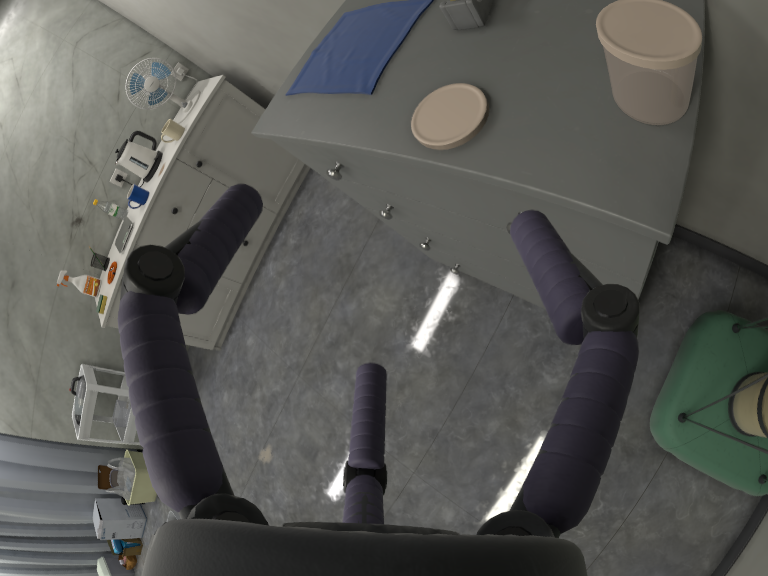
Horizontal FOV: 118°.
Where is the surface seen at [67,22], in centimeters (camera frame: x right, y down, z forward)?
(-160.3, -134.5, 103.3)

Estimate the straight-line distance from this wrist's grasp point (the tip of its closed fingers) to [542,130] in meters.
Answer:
0.35

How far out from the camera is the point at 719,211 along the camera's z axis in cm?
73.4

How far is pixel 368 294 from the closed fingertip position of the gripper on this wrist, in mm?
1523

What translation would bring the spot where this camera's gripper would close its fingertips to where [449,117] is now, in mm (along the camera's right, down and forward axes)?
(85, -217, 309)

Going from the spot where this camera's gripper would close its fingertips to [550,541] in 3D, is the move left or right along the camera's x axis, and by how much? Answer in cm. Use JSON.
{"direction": "right", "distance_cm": 2.3}

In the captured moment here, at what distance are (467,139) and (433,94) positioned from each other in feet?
0.34

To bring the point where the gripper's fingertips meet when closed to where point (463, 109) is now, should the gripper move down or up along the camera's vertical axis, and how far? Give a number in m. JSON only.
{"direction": "up", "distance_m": 0.226}

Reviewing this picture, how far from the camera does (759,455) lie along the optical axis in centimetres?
55.2

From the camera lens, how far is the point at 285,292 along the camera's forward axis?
195.8 cm

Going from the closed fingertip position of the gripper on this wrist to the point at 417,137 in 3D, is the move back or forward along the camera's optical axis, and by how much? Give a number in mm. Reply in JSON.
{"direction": "forward", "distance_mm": 327}

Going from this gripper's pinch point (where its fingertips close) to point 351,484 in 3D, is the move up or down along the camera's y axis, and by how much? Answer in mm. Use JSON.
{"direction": "down", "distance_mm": 74}

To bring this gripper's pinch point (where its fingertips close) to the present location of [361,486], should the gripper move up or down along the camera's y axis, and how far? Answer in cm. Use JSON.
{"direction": "down", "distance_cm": 7.3}

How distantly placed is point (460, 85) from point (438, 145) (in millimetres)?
103

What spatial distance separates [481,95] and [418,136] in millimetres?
100

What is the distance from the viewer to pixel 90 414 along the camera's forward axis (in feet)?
5.38

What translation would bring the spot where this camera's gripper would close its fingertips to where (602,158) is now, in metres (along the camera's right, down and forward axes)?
(0.231, -0.134, 0.197)

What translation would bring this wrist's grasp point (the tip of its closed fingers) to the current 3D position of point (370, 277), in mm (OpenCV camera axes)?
(-60, -45, 1542)

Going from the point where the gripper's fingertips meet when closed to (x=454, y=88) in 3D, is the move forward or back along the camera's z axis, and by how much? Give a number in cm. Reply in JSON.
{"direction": "forward", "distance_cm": 31.9}

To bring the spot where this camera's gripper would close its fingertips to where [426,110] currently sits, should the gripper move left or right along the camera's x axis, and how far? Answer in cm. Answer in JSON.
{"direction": "right", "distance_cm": 5.9}
